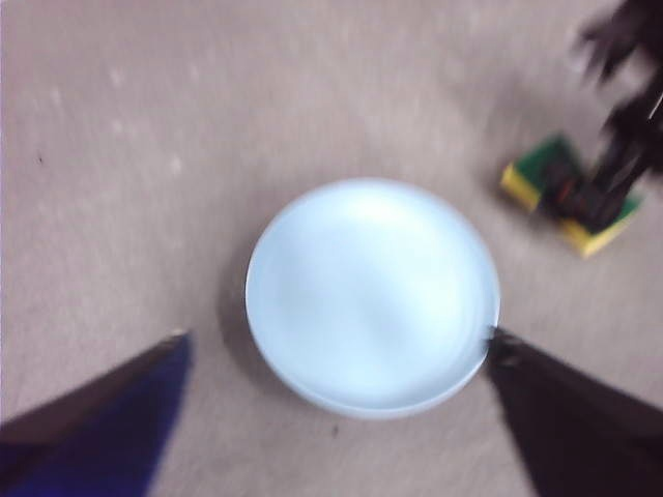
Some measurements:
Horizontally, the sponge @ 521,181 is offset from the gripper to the right.
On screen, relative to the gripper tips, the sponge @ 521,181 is higher.
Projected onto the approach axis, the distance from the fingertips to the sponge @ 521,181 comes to 301 millimeters.
